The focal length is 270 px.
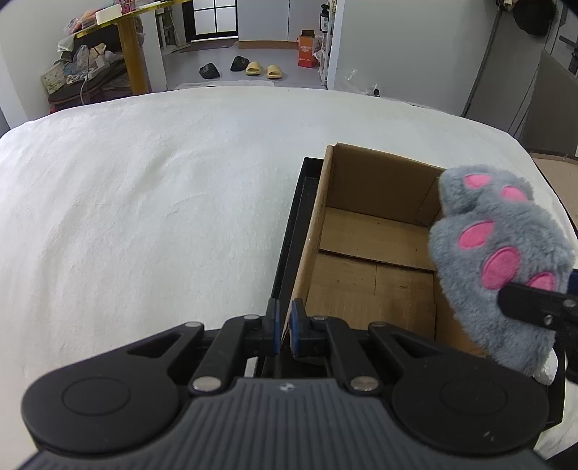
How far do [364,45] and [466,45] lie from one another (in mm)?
618

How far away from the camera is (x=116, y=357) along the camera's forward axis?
6.1cm

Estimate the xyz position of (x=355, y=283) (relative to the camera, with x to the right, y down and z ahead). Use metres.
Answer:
(0.069, 0.041, 0.259)

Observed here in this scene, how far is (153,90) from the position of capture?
4.306 ft

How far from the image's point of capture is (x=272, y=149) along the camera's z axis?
1.340 feet

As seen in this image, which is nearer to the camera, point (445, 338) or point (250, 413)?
point (250, 413)

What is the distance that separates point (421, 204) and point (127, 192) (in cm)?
39.9

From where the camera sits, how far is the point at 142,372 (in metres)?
0.058

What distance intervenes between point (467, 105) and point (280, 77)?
4.029 ft

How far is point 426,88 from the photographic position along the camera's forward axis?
122.9cm

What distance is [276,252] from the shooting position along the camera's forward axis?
11.66 inches

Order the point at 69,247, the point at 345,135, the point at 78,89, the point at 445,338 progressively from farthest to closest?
the point at 78,89 → the point at 345,135 → the point at 69,247 → the point at 445,338

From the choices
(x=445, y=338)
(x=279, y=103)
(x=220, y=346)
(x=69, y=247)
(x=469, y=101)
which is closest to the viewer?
(x=220, y=346)

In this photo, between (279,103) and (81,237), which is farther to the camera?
(279,103)

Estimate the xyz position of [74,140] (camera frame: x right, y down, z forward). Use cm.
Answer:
(-48.8, -23.3, 44.7)

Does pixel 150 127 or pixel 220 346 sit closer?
pixel 220 346

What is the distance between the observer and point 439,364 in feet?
0.200

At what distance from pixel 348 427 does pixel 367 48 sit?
154.3cm

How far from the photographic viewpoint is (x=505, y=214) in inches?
4.31

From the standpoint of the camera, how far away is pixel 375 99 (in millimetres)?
535

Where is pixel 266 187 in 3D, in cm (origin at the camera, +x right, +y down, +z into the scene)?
(-2.6, -7.3, 35.5)

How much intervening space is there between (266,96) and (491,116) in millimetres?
1354

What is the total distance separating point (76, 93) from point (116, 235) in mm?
1087
